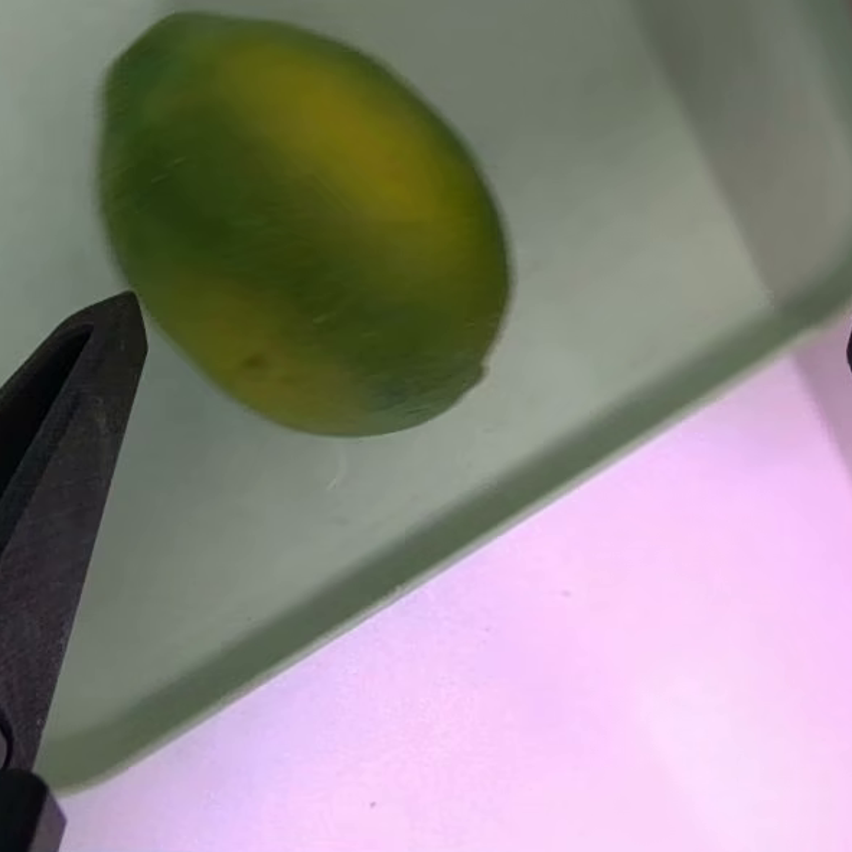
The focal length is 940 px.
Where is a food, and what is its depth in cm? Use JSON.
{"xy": [299, 209], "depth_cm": 14.6}
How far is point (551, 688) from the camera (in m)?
0.249
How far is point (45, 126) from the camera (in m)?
0.194
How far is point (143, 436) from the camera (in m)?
0.213
